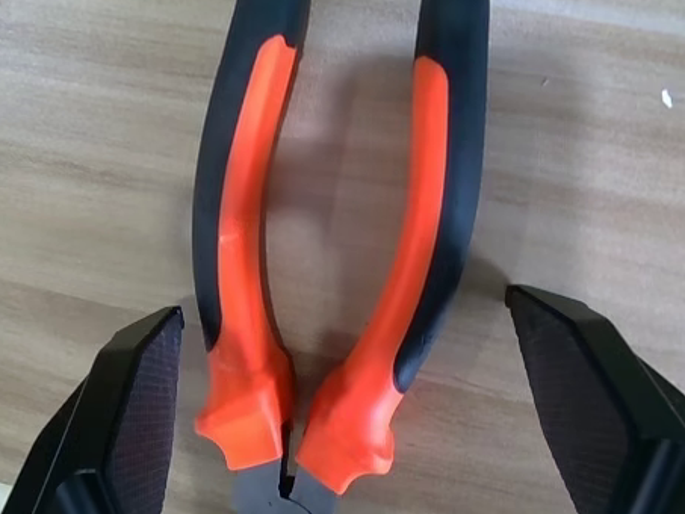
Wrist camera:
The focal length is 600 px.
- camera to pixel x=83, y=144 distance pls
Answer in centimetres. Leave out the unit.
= 13.8
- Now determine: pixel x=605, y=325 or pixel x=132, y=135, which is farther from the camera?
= pixel x=132, y=135
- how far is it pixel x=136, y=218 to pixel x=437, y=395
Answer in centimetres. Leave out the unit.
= 8.2
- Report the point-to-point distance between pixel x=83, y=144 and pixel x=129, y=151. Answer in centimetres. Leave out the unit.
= 1.2
